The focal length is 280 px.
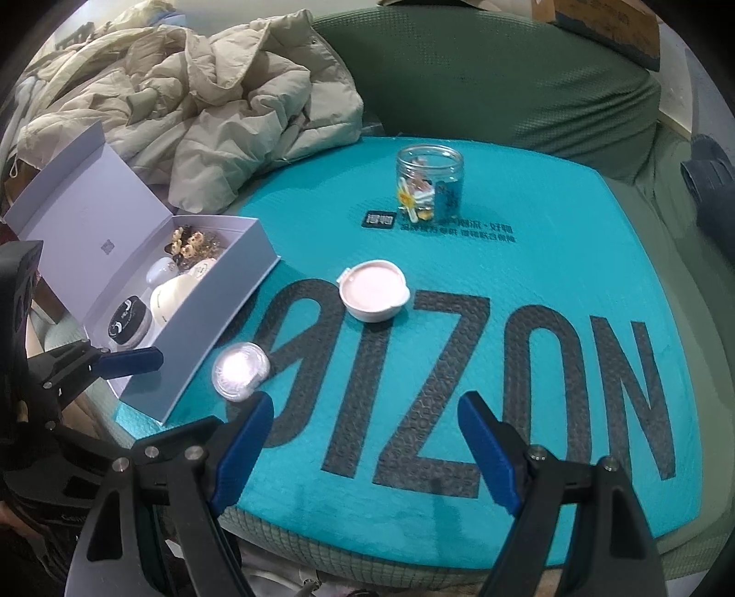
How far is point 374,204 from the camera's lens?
0.354 meters

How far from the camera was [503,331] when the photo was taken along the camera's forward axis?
8.80 inches

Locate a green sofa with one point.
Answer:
(505, 74)

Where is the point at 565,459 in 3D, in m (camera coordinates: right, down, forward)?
(0.148, 0.105, 0.151)

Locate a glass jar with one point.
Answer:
[429,183]

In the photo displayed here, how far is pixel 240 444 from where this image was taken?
0.080 meters

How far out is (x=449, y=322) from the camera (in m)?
0.237

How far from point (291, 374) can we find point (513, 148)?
1.811 ft

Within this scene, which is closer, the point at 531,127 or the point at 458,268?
the point at 458,268

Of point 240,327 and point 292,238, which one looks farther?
point 292,238

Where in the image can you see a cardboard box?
(606, 23)

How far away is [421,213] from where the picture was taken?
11.92 inches

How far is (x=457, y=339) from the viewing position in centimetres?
22.7

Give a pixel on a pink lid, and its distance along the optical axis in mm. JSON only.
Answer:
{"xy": [373, 289], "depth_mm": 246}

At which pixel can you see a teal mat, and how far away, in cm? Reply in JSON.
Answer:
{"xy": [573, 285], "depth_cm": 23.9}

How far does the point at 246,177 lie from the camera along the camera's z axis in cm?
43.2

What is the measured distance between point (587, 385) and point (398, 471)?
0.173 meters

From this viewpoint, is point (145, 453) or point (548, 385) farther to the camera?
point (548, 385)

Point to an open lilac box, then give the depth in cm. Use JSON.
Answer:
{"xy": [215, 299], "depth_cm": 24.0}

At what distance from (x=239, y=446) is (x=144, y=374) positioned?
0.587 ft

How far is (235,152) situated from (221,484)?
48.1 cm

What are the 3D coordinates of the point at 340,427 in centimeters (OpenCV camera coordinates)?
(-1.8, 8.1, 19.7)

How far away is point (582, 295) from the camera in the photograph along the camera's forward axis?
23.1cm
